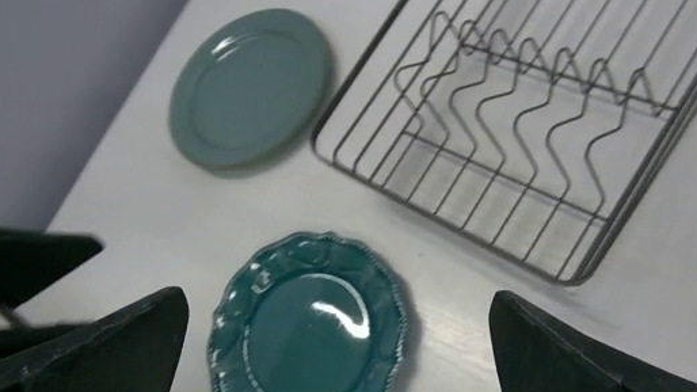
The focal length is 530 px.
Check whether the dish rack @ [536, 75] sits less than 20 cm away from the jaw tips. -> No
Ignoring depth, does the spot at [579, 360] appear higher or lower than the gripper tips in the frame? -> Lower
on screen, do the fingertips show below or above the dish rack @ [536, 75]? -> Below
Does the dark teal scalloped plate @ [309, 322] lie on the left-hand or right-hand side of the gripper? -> Left
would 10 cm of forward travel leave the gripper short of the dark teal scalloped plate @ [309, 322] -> Yes
